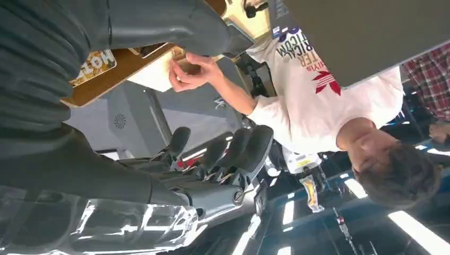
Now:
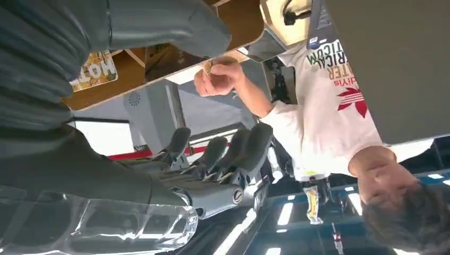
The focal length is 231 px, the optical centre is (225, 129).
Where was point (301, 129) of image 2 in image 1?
[286, 117]
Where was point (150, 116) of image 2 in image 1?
[138, 135]
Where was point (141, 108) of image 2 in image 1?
[129, 129]
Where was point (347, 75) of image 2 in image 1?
[317, 60]
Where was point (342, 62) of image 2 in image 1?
[310, 49]
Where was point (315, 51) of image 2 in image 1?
[283, 43]
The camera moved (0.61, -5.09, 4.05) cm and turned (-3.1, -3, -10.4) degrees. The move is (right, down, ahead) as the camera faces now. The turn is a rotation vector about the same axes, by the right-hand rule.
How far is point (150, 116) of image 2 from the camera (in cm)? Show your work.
Same point in image 1: (138, 135)
Lens distortion: small
Without the rotation = (138, 135) rotated by (3.1, 3, 10.4) degrees = (153, 108)
Shift in y = 108 − 116 = -8 px, too small to triangulate
Depth by eye ≈ 142.2 cm
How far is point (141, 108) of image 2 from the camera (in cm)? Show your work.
Same point in image 1: (129, 129)
Lens distortion: small
Without the rotation = (129, 129) rotated by (3.1, 3, 10.4) degrees = (145, 101)
Shift in y = 101 − 108 = -7 px, too small to triangulate
Depth by eye ≈ 142.6 cm
